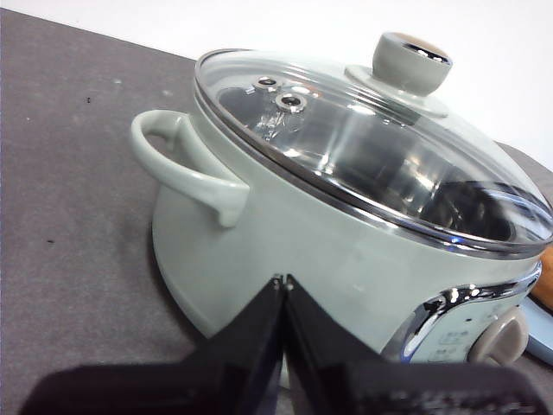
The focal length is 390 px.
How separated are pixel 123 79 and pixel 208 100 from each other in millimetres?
400

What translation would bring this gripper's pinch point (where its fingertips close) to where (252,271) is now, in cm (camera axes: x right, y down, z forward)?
(-1.5, 0.5, 6.5)

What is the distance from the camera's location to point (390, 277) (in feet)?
0.601

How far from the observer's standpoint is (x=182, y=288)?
235 mm

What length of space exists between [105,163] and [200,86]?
196 mm

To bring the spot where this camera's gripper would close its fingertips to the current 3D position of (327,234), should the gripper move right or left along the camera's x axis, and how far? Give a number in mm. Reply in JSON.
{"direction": "right", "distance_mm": 20}

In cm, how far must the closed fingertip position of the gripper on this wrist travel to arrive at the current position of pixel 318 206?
5.1

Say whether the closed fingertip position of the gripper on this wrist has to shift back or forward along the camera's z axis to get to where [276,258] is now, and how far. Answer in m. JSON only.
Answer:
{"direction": "forward", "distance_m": 0.057}

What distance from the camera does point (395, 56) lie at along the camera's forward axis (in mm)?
228

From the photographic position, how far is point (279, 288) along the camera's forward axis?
0.381ft

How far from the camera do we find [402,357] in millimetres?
201

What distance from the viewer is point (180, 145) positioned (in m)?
0.210

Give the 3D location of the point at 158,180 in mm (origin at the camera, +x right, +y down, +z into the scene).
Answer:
(-57, -13, 180)

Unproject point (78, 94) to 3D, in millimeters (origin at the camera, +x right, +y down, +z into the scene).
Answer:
(-237, -131, 457)

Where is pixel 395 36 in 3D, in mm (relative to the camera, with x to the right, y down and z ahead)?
(68, -104, 238)

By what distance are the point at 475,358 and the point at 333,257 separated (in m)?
0.116

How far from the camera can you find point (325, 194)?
17.0 cm

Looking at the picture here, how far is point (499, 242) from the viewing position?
0.632 feet

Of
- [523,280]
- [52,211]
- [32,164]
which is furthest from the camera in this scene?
[32,164]

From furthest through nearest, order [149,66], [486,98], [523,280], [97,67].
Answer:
[486,98] → [149,66] → [97,67] → [523,280]

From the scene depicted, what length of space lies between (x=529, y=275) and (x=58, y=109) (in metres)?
0.443

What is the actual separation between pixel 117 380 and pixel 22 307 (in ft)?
0.703

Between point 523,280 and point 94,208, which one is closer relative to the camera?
point 523,280

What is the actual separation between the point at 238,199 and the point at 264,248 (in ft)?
0.090

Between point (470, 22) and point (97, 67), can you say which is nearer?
point (97, 67)

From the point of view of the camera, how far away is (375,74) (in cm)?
24.3

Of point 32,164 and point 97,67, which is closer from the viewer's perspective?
point 32,164
